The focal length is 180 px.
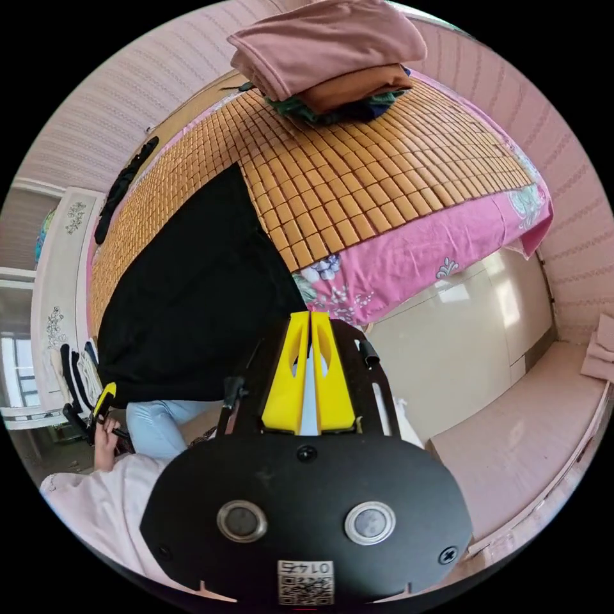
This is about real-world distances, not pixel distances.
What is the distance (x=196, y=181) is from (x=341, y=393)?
51.0 centimetres

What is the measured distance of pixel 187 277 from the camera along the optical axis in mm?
298

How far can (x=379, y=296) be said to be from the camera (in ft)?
0.76

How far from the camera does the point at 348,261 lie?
8.71 inches

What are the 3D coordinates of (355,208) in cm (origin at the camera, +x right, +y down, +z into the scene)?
(6.8, -14.2, 21.7)

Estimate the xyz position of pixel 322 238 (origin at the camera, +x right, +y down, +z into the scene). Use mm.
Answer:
(22, -101, 231)

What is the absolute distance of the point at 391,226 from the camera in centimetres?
20.4

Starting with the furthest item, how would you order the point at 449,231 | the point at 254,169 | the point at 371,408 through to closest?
the point at 254,169
the point at 449,231
the point at 371,408

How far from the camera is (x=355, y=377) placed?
0.07 metres

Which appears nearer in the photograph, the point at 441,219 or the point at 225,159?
the point at 441,219

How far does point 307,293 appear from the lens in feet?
0.78

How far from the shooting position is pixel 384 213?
0.21 meters

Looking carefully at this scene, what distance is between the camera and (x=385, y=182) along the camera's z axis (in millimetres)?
202

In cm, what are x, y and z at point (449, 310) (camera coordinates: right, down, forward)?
(62.2, -0.9, 62.6)

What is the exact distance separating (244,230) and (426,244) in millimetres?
271

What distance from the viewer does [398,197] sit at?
199mm

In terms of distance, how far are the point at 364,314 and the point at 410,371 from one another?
0.61m

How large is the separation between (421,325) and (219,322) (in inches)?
29.09

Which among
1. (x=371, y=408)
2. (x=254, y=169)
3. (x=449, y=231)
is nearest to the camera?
(x=371, y=408)

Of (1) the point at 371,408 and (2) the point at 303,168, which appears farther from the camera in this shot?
(2) the point at 303,168

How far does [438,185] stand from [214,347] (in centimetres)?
43.9
